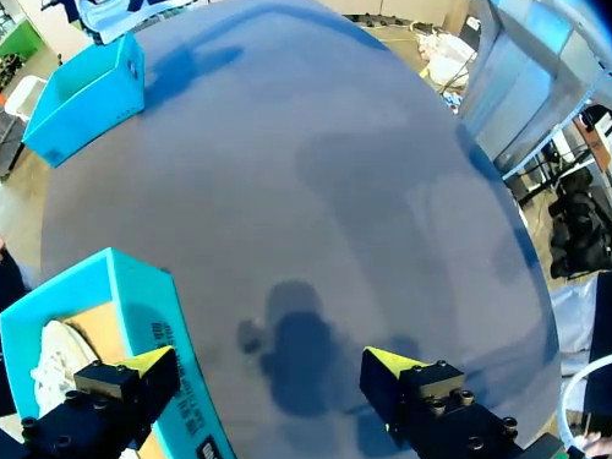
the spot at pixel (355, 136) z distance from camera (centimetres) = 43.3
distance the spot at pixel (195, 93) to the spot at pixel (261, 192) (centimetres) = 31.2
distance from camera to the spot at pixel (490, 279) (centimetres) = 35.1
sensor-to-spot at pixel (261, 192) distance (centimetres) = 38.8
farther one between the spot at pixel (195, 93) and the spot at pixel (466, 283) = spot at pixel (195, 93)
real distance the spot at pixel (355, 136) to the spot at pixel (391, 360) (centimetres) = 40.7
